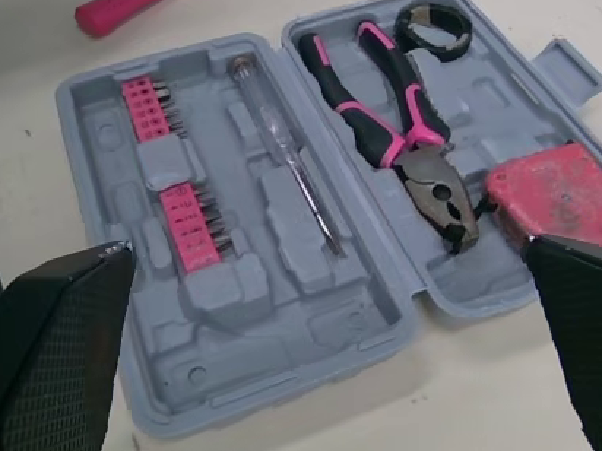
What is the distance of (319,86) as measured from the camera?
0.318 m

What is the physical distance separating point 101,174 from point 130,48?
0.111 m

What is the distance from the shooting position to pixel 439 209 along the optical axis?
27.6 centimetres

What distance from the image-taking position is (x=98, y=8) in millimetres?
357

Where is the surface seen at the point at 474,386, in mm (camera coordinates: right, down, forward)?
(73, 68, 248)

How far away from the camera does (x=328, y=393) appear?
0.798 feet

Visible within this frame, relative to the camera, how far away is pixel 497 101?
0.327 m

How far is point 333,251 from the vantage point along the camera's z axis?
0.871 feet

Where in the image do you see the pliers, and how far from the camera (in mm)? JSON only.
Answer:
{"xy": [437, 193], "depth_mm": 286}

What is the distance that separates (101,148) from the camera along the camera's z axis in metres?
0.299

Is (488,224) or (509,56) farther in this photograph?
(509,56)

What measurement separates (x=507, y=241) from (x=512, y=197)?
21mm

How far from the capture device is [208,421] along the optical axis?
21.8cm

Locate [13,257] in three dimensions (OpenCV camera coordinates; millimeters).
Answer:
(-140, 16, 272)

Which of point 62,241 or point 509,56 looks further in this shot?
point 509,56

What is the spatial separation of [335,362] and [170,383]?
6.8 centimetres

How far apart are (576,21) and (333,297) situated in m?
0.282

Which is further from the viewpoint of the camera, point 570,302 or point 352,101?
point 352,101
